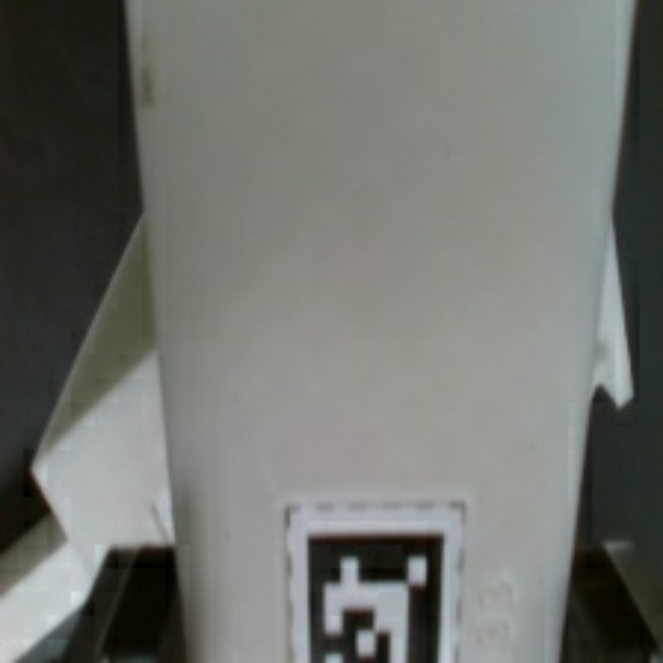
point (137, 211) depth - 22 cm.
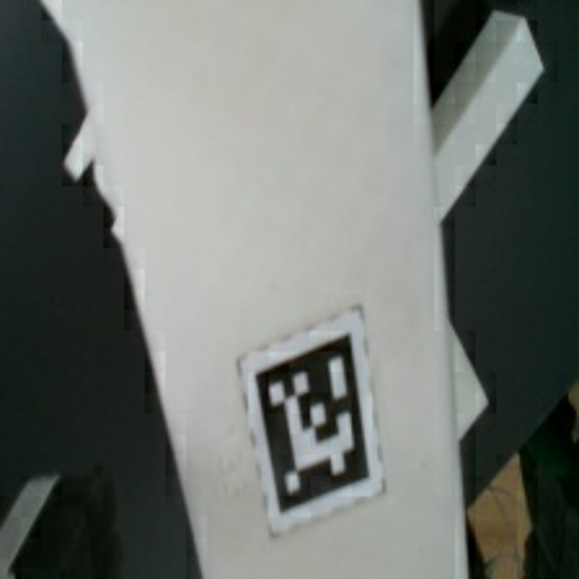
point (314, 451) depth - 9 cm.
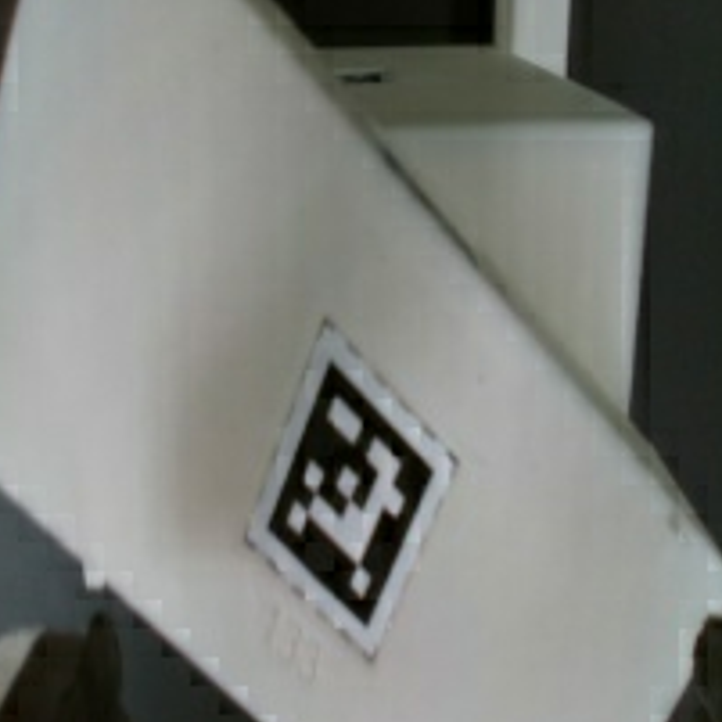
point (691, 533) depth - 9 cm.
